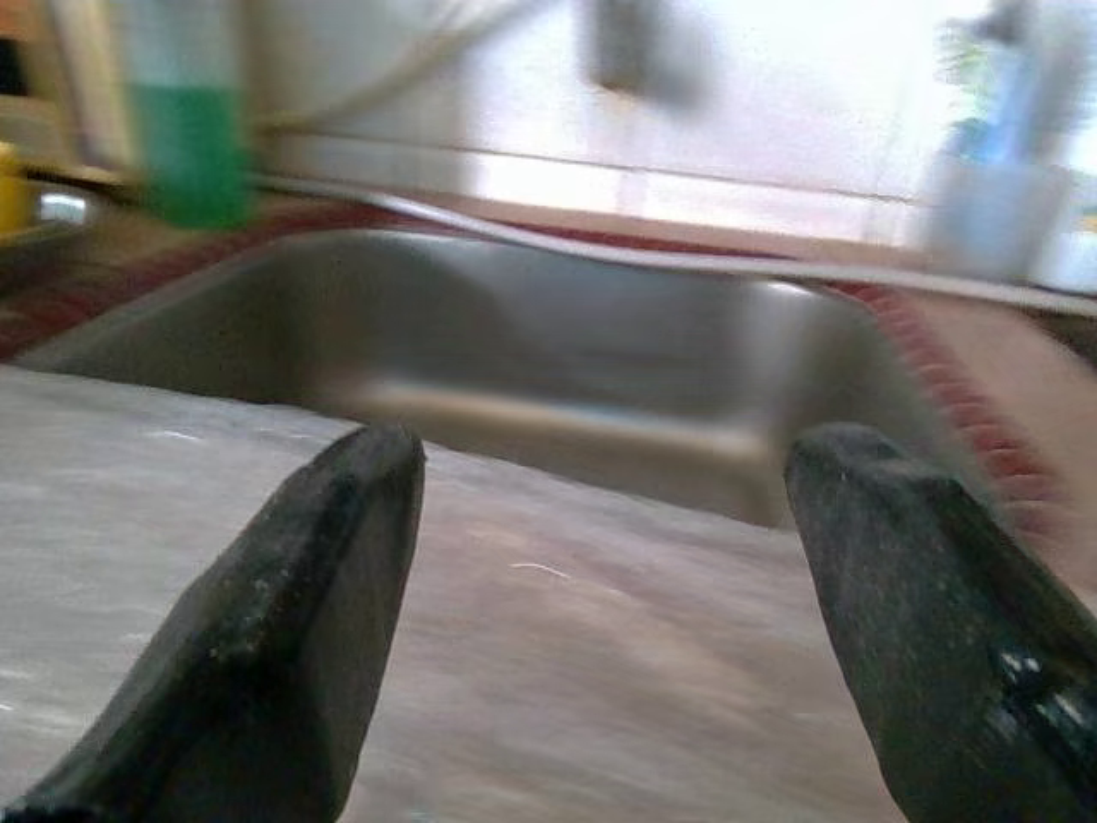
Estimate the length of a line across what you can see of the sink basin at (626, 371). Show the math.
True span ≈ 40.0 cm
Edges: (186, 277), (957, 443)
Apparent span = √((957 - 186)² + (443 - 277)²) = 789 px
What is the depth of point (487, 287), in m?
0.52
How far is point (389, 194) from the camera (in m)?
0.52
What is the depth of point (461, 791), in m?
0.10
